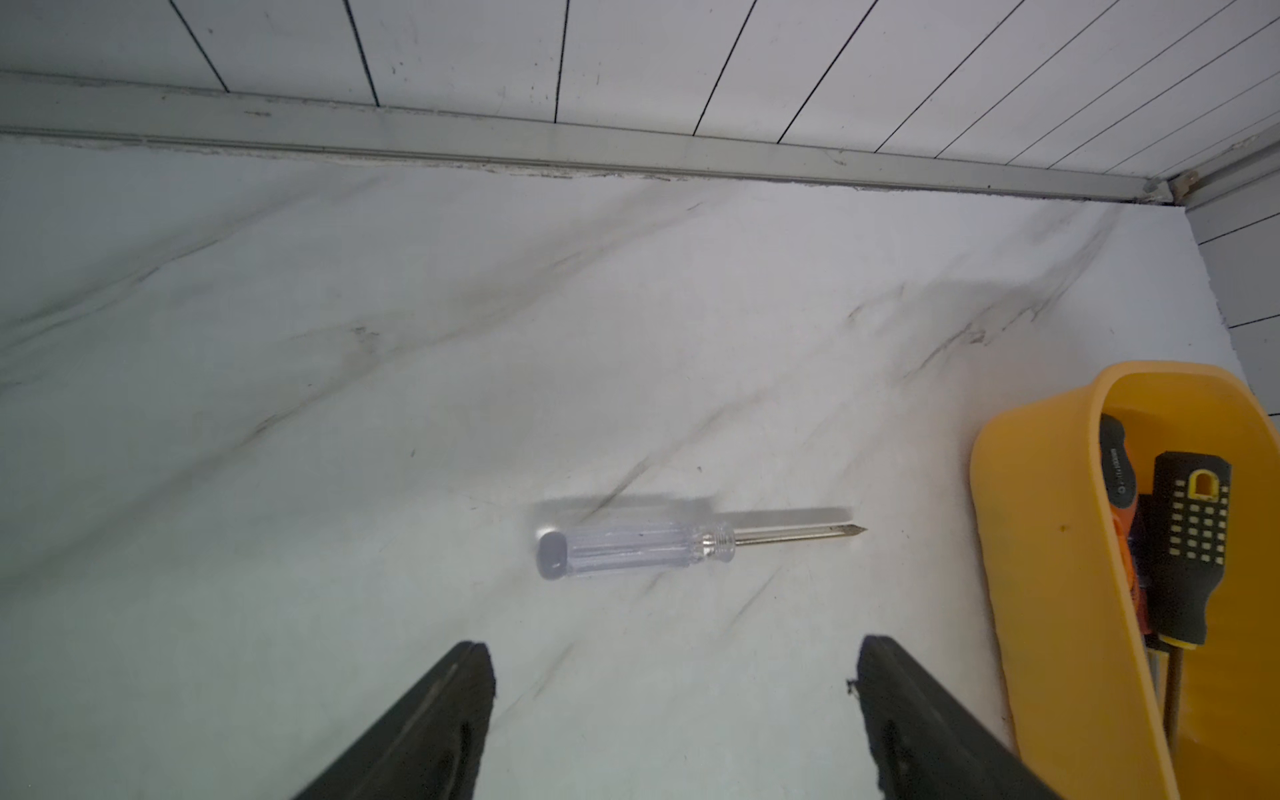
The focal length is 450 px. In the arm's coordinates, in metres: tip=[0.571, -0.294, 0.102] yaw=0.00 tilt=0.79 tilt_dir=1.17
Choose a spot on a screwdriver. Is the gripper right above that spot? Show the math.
Screwdriver: at (593, 548)
Going straight down, the gripper lands at: (582, 597)
Offset right in the image ≈ 0.003 m
Offset up in the image ≈ 0.016 m
Image right, in the arm's axes = (cos(yaw), sin(yaw)) = (cos(0.00), sin(0.00)) = (1.000, 0.000)
Image up, in the arm's axes = (-sin(yaw), cos(yaw)) = (0.000, 1.000)
Move = offset right · image right + offset up · image up = 0.003 · (1.000, 0.000) + 0.016 · (0.000, 1.000) = (0.003, 0.016) m
New position = tip + move = (0.571, -0.294) + (0.003, 0.016) = (0.574, -0.278) m
Distance to move = √(0.003² + 0.016²) = 0.016 m
Lined up (within 0.02 m)? 0.016 < 0.02, so yes
